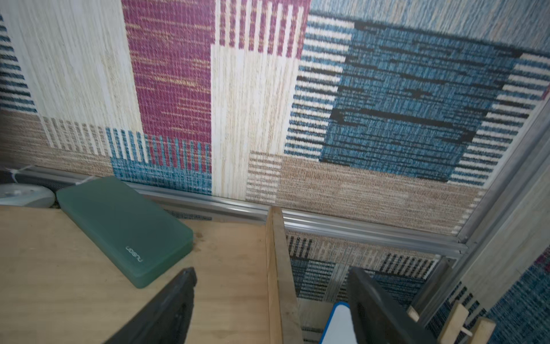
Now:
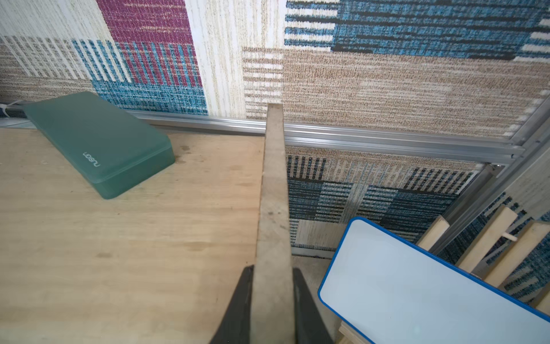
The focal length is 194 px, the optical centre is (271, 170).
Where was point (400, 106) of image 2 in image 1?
[372, 204]
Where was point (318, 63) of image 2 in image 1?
[309, 168]
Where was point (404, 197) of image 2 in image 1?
[381, 279]
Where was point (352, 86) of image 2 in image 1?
[334, 186]
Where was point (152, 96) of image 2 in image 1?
[164, 175]
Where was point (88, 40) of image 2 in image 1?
[121, 130]
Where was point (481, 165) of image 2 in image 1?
[439, 255]
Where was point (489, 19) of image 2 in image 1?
[427, 156]
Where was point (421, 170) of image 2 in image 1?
[392, 255]
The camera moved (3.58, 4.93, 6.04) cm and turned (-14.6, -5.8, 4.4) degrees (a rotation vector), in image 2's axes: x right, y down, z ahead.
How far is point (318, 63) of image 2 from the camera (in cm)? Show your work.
Match in image 1: (309, 168)
Lens distortion: small, but non-square pixels can throw off triangulation
Estimated depth ≈ 30.5 cm
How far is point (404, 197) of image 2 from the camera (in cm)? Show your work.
Match in image 1: (381, 279)
Lens distortion: small, but non-square pixels can throw off triangulation
Estimated depth ≈ 46.5 cm
